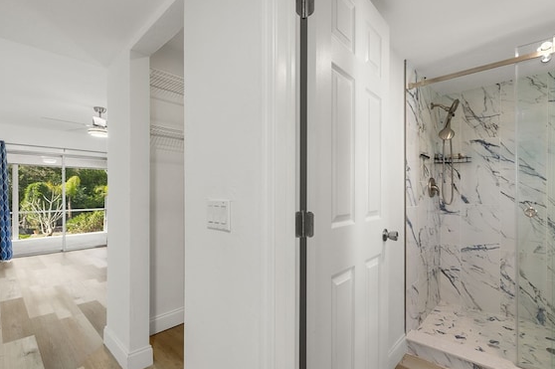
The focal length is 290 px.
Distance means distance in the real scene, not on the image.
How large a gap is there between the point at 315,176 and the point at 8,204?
6747 mm

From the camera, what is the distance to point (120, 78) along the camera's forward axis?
220cm

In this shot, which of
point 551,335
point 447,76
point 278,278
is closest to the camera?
point 278,278

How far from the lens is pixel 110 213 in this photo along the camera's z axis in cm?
234

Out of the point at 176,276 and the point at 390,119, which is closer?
the point at 390,119

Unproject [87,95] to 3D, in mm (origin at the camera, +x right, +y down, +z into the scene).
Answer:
(-2334, -1087, 3669)

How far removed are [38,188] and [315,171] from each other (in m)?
7.42

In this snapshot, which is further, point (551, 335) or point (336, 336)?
point (551, 335)

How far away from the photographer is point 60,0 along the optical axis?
1.65 m

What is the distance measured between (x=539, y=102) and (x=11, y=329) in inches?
182

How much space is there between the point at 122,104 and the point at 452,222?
3.28 m

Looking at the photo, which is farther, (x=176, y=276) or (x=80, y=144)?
(x=80, y=144)

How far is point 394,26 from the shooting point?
1835mm

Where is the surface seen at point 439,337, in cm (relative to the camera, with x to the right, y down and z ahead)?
(127, 120, 215)

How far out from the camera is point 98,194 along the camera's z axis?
299 inches

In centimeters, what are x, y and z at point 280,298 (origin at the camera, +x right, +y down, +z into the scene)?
(1, 37, 90)

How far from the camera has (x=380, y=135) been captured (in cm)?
149

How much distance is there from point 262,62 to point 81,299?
3.69 m

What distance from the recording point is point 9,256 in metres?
5.32

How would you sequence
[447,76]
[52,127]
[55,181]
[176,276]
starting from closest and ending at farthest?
1. [447,76]
2. [176,276]
3. [52,127]
4. [55,181]

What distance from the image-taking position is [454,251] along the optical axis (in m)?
2.96

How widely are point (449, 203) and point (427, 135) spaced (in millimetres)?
883

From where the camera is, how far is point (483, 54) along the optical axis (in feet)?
7.07
